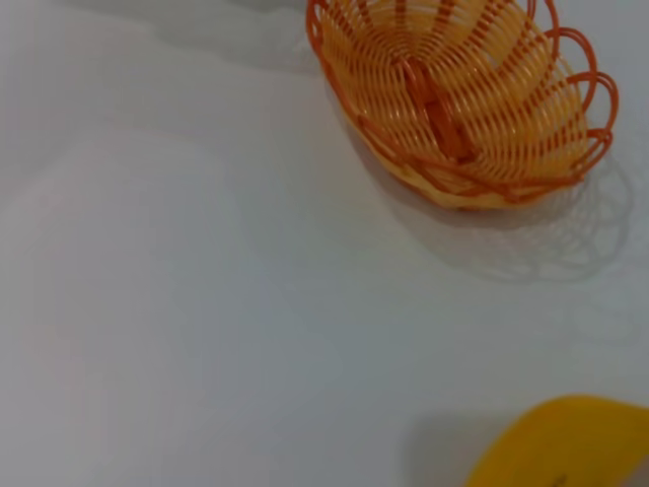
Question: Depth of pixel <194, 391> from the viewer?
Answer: Pixel <194, 391> lies at roughly 0.237 m from the camera.

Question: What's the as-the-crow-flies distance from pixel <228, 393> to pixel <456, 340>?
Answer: Taking depth into account, pixel <228, 393> and pixel <456, 340> are 0.093 m apart.

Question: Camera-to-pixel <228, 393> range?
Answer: The estimated depth of pixel <228, 393> from the camera is 0.236 m.

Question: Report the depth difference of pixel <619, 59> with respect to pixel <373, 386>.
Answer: The depth gap between pixel <373, 386> and the farther pixel <619, 59> is 0.111 m.

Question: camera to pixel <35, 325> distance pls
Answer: Pixel <35, 325> sits 0.252 m from the camera.

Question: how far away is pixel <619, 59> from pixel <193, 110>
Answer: The real-world distance between pixel <193, 110> and pixel <619, 59> is approximately 0.238 m.

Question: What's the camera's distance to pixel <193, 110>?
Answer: From where the picture was taken, pixel <193, 110> is about 0.325 m away.

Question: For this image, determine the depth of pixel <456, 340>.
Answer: Looking through the camera, pixel <456, 340> is about 0.250 m away.

